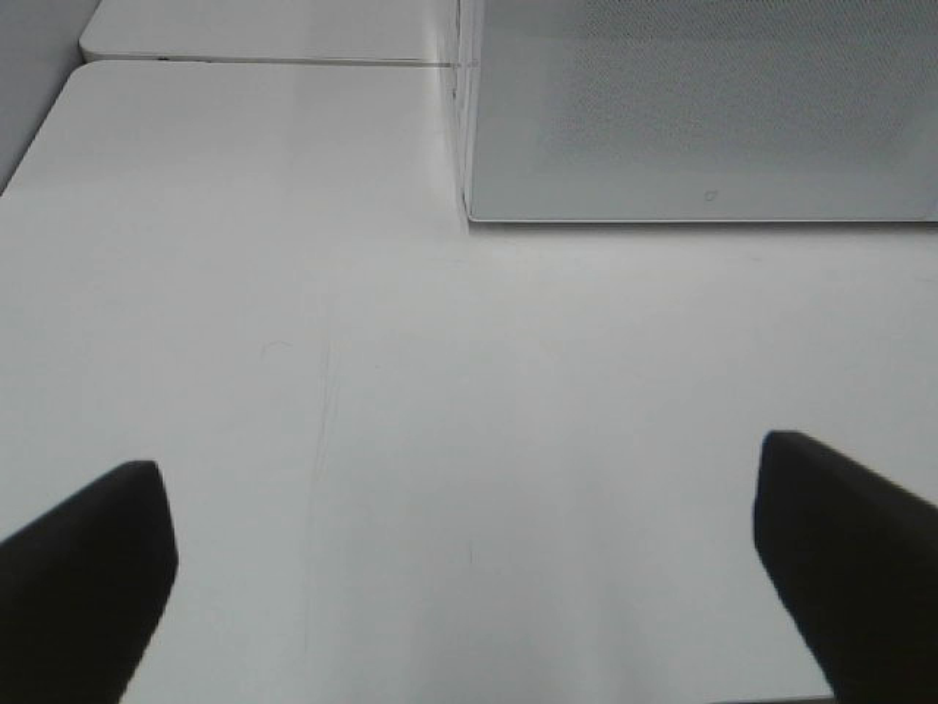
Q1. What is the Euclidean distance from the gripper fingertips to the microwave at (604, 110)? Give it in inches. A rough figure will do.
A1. 15

